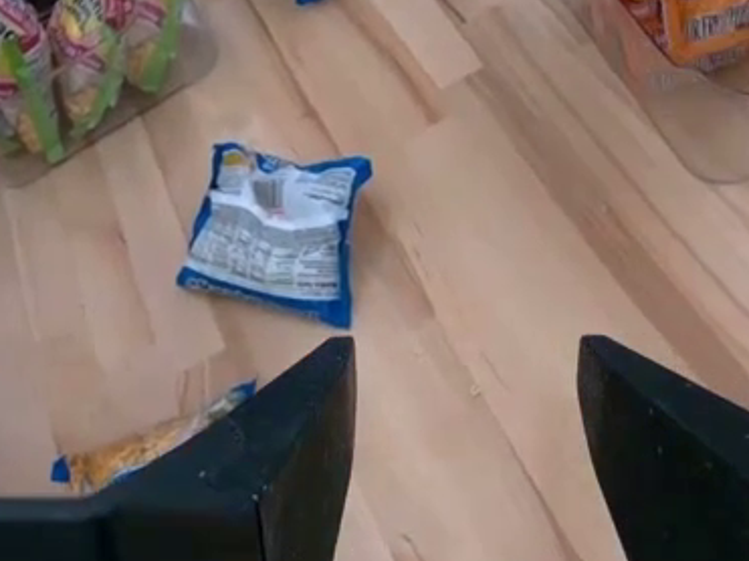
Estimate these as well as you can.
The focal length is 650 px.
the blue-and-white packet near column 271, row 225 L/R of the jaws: left
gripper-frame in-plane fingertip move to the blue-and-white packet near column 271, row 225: left 0.108 m, then down 0.087 m
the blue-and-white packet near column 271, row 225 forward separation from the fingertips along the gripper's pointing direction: 0.331 m
